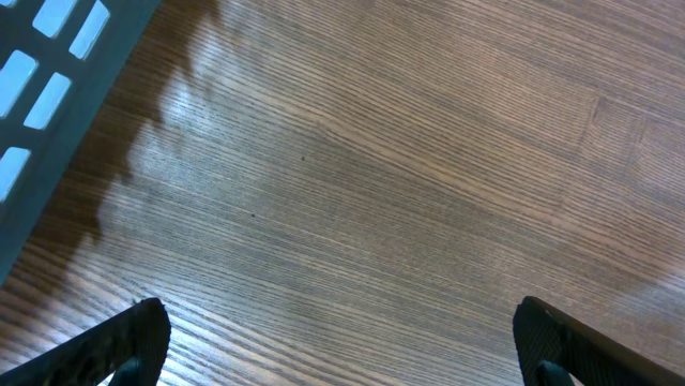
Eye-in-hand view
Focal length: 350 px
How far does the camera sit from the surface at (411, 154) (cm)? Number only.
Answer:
21.8
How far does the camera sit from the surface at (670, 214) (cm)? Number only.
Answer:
23.1
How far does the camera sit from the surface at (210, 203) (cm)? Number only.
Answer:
20.5
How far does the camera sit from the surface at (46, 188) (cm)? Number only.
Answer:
18.6
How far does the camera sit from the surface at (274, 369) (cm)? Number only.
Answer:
20.3
